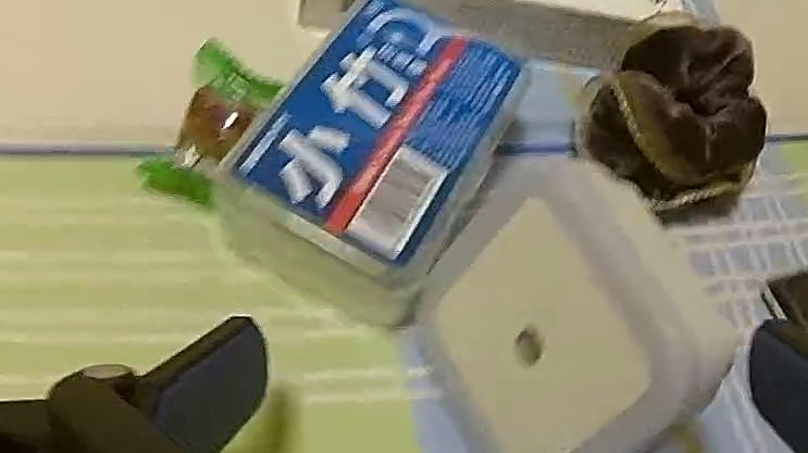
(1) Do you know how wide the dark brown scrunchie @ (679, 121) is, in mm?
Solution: About 58 mm, judging by the image.
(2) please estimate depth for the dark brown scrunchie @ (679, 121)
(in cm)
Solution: 23.3 cm or so.
